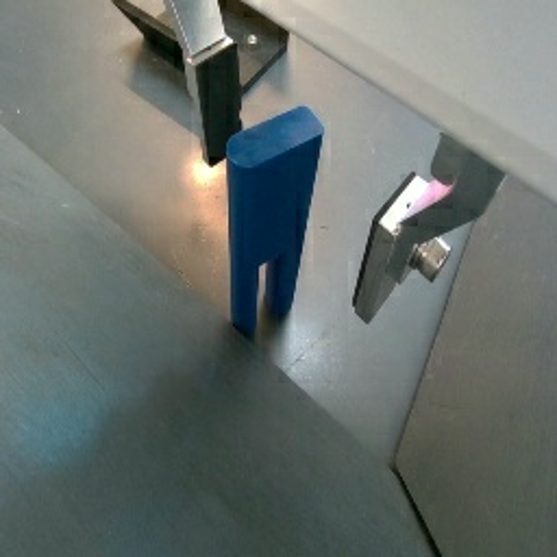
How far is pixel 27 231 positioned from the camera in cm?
15.8

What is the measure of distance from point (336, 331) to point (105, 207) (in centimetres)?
17.2

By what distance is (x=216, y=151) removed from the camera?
16.8cm

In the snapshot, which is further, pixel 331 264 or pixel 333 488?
pixel 331 264

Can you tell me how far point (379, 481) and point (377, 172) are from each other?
0.18m

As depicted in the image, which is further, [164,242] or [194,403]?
[164,242]

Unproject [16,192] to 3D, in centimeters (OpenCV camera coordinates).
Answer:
(-13.8, -3.5, 18.1)

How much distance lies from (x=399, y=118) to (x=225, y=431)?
26.9 centimetres

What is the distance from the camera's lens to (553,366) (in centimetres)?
15.0

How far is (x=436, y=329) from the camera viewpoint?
0.708 ft

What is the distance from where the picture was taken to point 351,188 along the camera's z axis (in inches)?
10.38

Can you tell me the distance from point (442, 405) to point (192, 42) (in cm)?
17.5

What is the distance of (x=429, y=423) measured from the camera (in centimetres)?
17.1

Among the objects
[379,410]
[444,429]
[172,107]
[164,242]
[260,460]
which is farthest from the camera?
[172,107]

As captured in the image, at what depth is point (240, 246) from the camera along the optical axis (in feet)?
0.49

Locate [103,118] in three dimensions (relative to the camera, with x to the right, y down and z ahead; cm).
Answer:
(-13.9, -9.9, 27.8)

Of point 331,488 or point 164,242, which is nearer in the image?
point 331,488

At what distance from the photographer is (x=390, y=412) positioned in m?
0.19

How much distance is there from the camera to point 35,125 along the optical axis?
0.27 metres

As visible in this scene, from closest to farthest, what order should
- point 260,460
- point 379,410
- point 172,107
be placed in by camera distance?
1. point 260,460
2. point 379,410
3. point 172,107

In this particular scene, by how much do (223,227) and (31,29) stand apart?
26.4 centimetres

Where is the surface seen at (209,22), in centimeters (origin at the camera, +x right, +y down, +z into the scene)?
(-2.6, -8.1, 14.2)

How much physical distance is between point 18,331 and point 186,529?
7.4cm
